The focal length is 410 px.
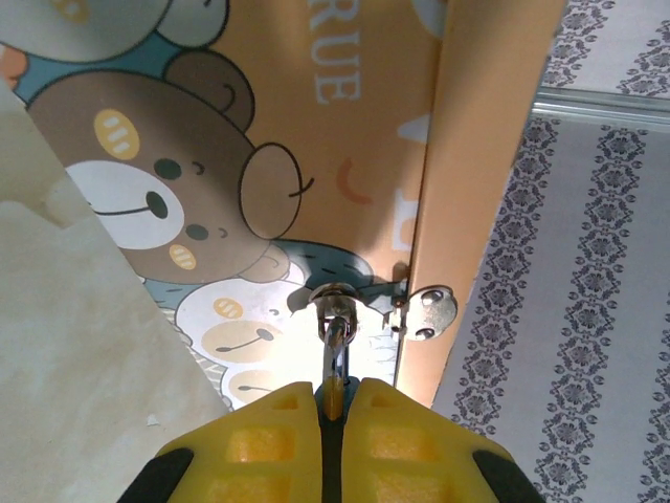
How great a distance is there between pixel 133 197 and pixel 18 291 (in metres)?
0.07

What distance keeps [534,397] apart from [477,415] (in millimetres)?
92

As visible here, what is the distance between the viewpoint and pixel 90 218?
0.13 meters

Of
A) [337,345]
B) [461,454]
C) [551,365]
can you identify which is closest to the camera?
[461,454]

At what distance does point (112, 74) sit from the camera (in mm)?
58

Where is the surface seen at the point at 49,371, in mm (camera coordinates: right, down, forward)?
(-88, 37, 128)

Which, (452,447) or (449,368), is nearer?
(452,447)

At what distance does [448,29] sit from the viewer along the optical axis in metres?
0.05

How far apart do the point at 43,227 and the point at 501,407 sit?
2.267ft

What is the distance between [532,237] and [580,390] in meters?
0.25

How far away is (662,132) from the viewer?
0.68 metres

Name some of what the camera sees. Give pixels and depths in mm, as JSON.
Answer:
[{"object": "box", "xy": [209, 157], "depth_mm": 67}, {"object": "padlock", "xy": [335, 324], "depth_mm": 90}, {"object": "hasp", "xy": [429, 310], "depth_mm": 95}]

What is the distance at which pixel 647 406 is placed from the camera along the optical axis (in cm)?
60.7

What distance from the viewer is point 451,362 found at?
0.68m

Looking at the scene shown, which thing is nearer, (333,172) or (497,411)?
(333,172)

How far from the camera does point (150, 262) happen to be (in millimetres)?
88

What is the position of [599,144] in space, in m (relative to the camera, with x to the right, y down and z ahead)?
(0.464, -0.190, 0.697)

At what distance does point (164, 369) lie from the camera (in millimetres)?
187
